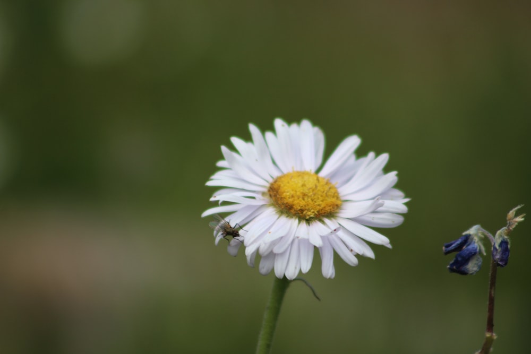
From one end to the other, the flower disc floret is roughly 1.5 cm.
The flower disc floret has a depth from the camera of 16.4 cm.
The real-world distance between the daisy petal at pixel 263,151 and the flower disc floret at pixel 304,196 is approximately 1.4 cm.
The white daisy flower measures 4.0 cm across.
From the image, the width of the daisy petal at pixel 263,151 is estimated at 0.3 cm.
